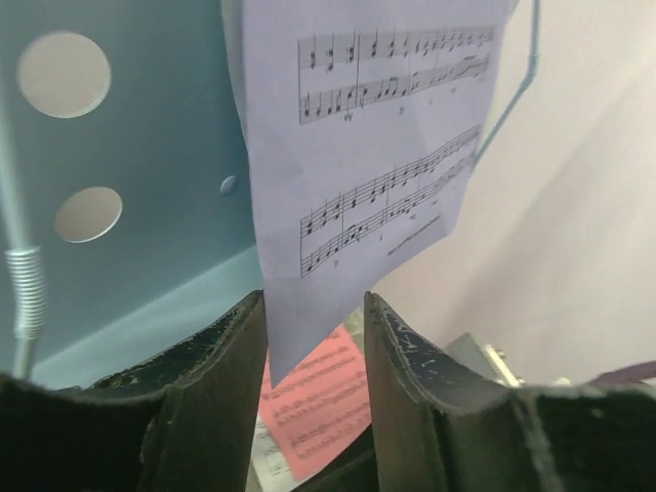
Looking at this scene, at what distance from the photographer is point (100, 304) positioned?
14.5 cm

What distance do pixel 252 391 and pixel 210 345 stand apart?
2.6 centimetres

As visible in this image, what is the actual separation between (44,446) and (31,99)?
87 mm

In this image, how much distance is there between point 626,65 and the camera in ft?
1.527

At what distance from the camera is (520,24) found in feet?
1.808

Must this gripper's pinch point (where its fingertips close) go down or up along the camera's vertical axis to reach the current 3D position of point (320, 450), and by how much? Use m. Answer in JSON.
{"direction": "down", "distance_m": 0.264}

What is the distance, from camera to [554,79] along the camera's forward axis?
0.529 metres

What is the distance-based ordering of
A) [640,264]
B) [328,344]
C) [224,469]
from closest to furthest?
[224,469]
[640,264]
[328,344]

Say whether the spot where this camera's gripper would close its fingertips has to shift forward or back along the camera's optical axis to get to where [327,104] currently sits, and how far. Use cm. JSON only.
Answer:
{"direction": "back", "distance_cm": 2.2}

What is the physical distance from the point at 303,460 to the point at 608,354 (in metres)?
0.402

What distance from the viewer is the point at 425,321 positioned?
743 millimetres

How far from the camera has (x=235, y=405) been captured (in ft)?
0.309

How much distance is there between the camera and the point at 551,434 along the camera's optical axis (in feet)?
0.103

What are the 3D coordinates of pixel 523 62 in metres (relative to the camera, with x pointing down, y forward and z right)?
(-0.235, 0.558, 0.249)

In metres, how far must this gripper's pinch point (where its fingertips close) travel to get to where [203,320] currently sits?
0.060

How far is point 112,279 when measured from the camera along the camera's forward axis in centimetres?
14.3

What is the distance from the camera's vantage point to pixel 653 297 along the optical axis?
46.3 cm

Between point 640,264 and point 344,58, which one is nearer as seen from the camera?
point 344,58

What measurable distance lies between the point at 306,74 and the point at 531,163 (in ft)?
1.722

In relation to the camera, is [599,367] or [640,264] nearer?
[640,264]

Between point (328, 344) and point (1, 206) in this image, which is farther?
point (328, 344)

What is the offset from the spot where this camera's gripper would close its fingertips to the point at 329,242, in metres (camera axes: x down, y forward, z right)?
(-0.020, 0.003, 0.005)

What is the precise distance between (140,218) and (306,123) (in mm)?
60

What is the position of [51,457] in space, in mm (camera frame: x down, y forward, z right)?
(19, 40, -25)

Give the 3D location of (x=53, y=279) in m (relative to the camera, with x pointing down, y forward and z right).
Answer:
(0.009, 0.125, -0.077)

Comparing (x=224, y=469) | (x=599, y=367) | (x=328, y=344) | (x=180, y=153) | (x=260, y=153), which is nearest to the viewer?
(x=224, y=469)

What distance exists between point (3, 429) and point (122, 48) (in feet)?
0.319
